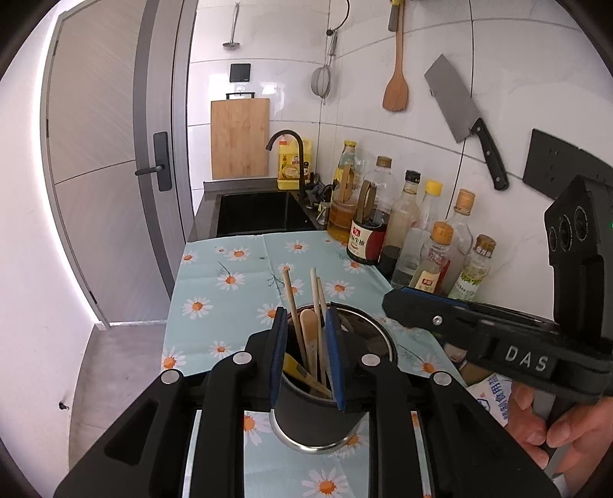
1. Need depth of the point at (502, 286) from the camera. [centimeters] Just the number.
29.3
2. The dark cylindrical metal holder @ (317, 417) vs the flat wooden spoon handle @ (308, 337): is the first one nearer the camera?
yes
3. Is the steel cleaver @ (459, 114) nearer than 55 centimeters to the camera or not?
yes
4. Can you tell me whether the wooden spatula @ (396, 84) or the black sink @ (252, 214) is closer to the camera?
wooden spatula
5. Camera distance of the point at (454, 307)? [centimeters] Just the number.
10.4
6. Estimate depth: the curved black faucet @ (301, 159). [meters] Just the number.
0.909
